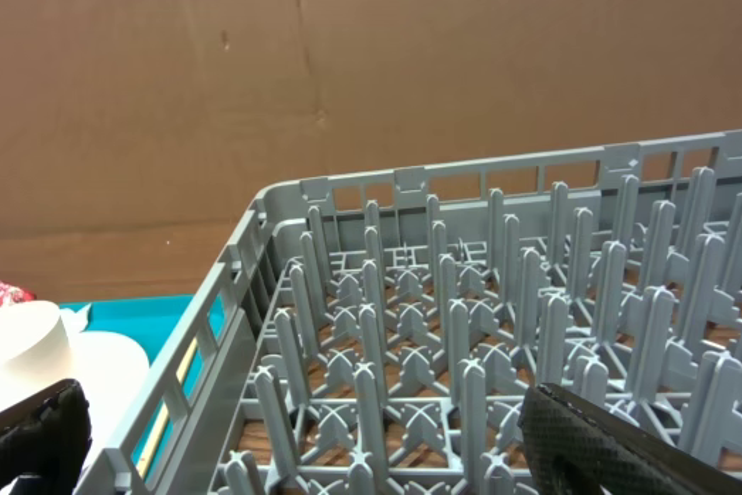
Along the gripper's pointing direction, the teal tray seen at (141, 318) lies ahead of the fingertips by 323 millimetres.
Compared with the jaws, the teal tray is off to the left.
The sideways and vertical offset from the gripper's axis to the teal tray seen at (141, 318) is 171 millimetres to the left and 201 millimetres down.
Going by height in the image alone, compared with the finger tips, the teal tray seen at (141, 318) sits higher.
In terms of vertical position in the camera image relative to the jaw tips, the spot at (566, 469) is further down.
